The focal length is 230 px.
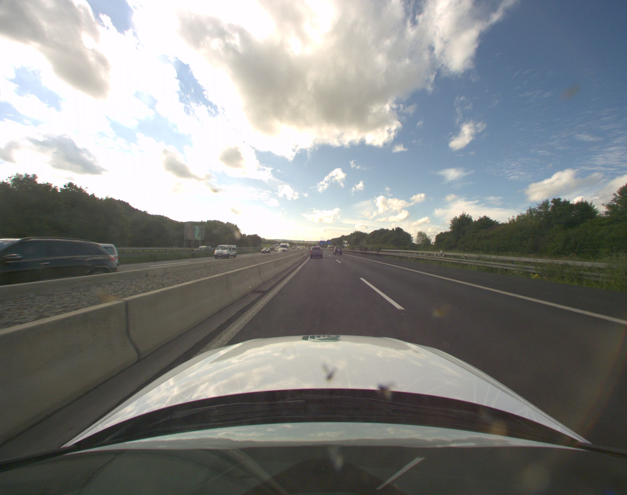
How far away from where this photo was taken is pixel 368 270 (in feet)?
49.3

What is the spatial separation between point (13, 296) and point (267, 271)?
324 inches

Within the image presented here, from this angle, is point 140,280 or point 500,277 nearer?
point 140,280

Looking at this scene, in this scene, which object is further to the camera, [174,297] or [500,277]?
[500,277]

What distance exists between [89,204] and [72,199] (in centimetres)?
349

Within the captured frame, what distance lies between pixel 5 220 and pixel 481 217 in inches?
3578

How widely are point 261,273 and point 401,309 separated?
6.64 m

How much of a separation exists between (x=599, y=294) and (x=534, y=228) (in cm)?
4578

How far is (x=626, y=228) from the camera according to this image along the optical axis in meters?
28.6

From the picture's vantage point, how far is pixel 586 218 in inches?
1407

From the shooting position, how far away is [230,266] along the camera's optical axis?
11.2m

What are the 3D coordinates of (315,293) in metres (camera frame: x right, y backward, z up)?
(-0.09, -7.87, -1.56)

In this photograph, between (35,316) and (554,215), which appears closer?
(35,316)

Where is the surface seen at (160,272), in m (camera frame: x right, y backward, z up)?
(-5.12, -7.60, -0.84)

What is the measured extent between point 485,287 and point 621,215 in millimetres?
40637

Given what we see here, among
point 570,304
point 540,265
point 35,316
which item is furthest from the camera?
point 540,265

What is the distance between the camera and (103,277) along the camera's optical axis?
5.61 m

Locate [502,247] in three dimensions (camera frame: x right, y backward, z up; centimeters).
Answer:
(3589, -4573, -28)

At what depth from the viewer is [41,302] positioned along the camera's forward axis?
3.83m

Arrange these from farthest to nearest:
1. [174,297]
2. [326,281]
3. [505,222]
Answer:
1. [505,222]
2. [326,281]
3. [174,297]

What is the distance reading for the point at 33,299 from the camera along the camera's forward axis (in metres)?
3.92

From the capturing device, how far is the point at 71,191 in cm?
4144

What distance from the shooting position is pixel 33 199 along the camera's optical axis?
37.2 meters
